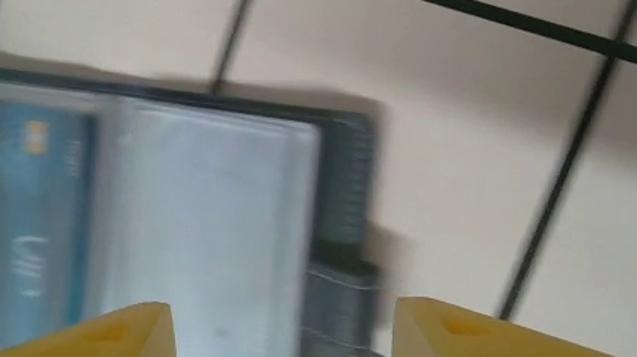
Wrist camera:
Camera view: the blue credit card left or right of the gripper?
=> left
